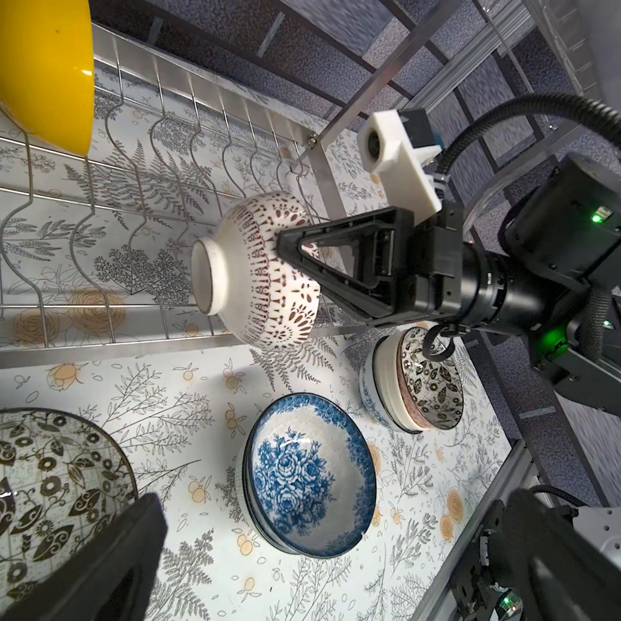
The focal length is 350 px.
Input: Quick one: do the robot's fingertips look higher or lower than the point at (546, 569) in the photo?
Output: Higher.
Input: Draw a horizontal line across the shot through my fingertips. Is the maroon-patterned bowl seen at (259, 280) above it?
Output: Yes.
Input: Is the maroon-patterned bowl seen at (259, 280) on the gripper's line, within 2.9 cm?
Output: No.
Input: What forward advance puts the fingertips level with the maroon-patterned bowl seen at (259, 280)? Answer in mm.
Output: 139 mm.
